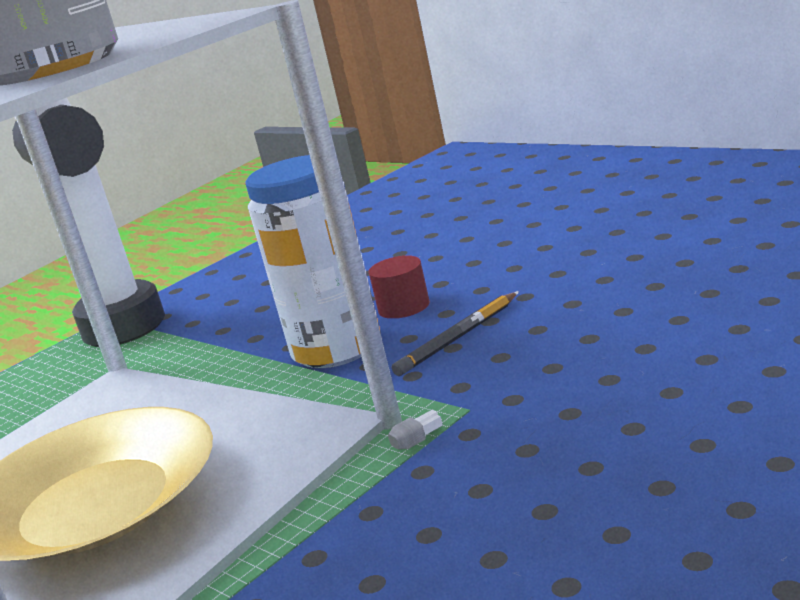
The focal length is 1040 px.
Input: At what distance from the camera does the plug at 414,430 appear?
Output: Around 65.2 centimetres.
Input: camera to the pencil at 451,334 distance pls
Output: It's about 78.0 centimetres away.
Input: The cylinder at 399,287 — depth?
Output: Depth: 83.7 centimetres.
